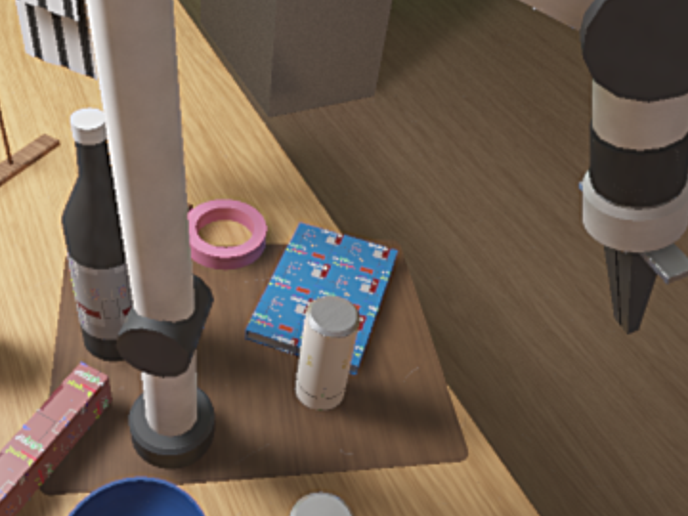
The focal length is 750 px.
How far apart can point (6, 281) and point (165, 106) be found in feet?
1.708

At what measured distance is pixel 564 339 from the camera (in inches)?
84.17

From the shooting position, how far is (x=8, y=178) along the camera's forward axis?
3.248ft

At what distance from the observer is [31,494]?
27.41 inches

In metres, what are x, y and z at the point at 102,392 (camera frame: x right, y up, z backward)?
(-0.248, -0.138, -0.753)

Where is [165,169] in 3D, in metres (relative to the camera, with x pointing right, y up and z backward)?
(-0.121, 0.060, -0.496)

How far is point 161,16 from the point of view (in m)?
0.422

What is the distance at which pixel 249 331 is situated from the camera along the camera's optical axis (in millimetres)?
854

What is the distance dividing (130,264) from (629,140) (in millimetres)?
358

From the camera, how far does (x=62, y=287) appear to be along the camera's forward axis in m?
0.879

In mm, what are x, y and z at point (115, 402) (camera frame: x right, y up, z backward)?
(-243, -153, -782)

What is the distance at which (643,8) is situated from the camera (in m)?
0.335

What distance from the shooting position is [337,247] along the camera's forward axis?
3.156ft

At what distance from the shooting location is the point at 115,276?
72.2cm
